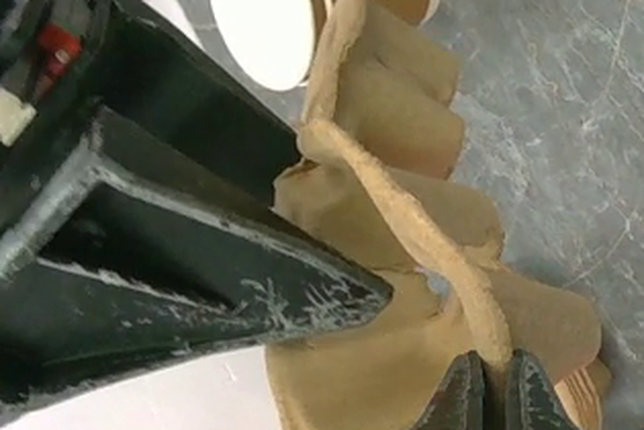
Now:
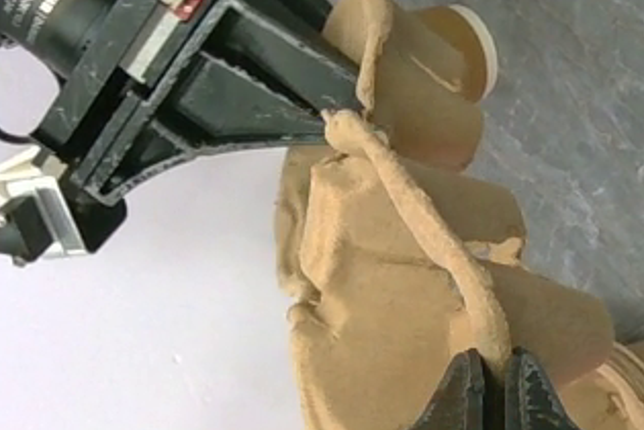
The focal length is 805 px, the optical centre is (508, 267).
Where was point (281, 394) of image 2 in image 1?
hidden
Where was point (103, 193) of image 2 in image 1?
moved
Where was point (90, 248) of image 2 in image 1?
moved
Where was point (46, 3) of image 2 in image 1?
moved
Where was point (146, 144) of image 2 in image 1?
moved
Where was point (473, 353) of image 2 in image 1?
moved
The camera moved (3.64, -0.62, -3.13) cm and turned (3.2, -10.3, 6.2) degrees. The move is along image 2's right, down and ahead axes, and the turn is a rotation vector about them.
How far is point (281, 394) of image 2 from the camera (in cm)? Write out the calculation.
Same point in image 1: hidden, so can't triangulate
Depth by eye ≈ 69.3 cm
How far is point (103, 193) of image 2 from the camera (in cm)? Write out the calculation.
Same point in image 1: it moved, so can't triangulate
Depth by eye ≈ 29.5 cm
